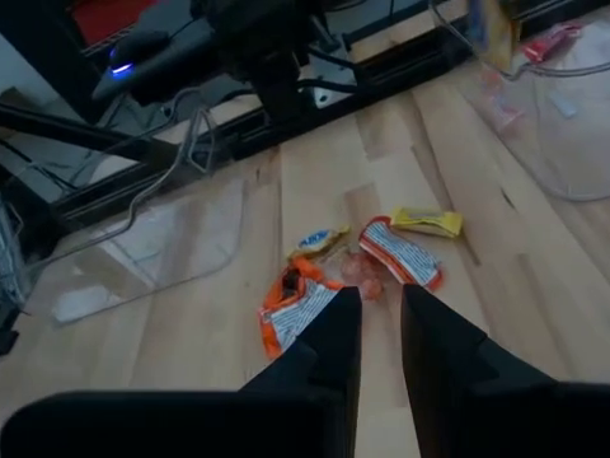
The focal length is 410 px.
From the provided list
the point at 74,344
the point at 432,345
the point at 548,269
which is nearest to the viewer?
the point at 432,345

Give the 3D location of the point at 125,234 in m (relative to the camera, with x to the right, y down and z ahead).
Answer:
(-0.213, 0.007, 0.504)

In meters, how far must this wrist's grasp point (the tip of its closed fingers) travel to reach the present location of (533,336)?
0.167

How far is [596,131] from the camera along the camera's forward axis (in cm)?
30.0

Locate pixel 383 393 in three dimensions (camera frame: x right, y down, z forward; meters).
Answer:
(0.047, 0.098, 0.241)

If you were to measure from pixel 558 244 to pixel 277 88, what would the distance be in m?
0.320

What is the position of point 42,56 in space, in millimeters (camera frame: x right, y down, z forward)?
(-1475, -970, 2401)

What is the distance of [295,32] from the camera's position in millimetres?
416

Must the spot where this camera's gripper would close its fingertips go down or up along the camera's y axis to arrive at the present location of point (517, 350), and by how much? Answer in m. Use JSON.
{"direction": "down", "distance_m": 0.049}

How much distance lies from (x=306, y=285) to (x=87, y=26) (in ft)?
8.521

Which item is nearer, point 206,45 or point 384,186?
point 384,186

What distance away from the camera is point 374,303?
28.6cm

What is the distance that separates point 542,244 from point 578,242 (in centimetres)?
2.1

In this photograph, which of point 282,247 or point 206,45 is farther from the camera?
point 206,45

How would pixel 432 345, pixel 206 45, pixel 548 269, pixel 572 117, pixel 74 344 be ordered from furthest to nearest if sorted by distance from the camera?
pixel 206 45 > pixel 74 344 > pixel 572 117 > pixel 548 269 > pixel 432 345

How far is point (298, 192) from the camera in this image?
0.413m

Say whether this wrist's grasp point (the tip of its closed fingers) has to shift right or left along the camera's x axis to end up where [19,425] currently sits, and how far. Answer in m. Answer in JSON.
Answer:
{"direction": "left", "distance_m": 0.043}

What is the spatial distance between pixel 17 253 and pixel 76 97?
8.094 feet

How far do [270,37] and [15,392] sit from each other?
0.411m

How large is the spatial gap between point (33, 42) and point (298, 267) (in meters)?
2.729

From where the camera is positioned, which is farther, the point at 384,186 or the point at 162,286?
the point at 162,286

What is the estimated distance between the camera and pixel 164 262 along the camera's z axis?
429mm

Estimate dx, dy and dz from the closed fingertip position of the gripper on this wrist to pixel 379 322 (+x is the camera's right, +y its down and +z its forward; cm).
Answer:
(3.3, 4.4, 16.6)

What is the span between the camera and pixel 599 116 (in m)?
0.309

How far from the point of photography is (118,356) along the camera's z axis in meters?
0.365

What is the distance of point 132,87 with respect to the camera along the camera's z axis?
0.751 meters

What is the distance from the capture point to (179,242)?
44.3 centimetres
